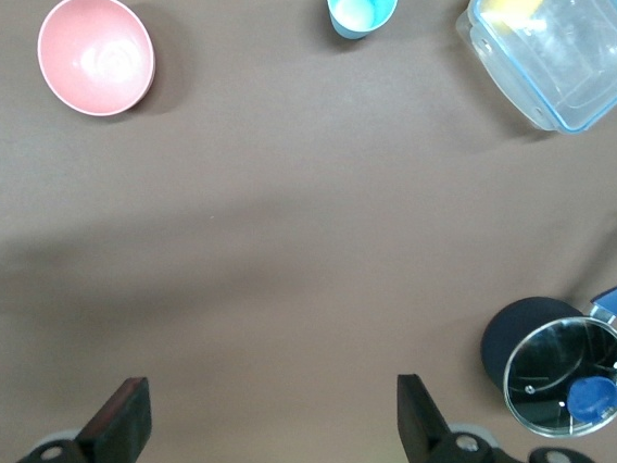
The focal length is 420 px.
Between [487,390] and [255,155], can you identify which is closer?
[255,155]

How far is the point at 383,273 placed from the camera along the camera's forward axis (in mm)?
597

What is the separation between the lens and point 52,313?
23.96 inches

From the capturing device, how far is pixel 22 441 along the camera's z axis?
0.655 meters

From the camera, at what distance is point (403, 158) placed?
563 mm

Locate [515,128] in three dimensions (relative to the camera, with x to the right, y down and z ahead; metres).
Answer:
(0.274, -0.136, 0.556)

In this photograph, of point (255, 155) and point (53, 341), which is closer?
point (255, 155)

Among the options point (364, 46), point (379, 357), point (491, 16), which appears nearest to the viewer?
point (491, 16)

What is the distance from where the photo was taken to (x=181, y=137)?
55.5 centimetres

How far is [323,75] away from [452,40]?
170 mm

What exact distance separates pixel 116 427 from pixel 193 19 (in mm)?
525

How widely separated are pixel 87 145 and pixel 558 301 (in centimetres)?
68.9

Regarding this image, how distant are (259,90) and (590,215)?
1.587 ft

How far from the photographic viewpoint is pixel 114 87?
53.6cm

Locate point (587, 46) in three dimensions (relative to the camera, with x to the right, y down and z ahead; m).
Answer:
(0.326, -0.217, 0.489)

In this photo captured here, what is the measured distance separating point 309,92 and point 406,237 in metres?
0.236

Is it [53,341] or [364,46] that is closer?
[364,46]

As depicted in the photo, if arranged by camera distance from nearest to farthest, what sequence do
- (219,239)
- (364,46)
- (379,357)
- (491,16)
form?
(491,16)
(364,46)
(219,239)
(379,357)

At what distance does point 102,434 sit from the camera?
0.114 m

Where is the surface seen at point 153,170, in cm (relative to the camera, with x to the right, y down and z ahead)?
(-20.9, -8.3, 56.5)

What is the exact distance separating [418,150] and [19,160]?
54.0 centimetres

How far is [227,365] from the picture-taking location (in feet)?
2.059

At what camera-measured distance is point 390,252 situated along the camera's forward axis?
0.591m
